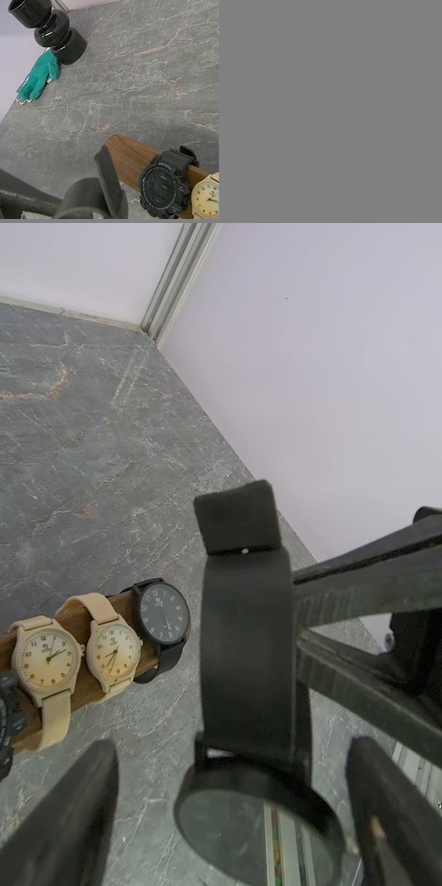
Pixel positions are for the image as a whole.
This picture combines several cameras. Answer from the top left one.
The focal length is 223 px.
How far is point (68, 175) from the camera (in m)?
0.422
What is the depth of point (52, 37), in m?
0.548
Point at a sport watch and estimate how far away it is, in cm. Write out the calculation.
Location: (164, 187)
Edge pixels: (139, 177), (189, 188)
Apparent size = √((189 − 139)² + (188 − 177)²) = 51 px
Real size ≈ 5.1 cm
Depth = focal length × real size / apparent size = 223 × 5.1 / 51 = 22.3 cm
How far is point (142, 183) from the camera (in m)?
0.231
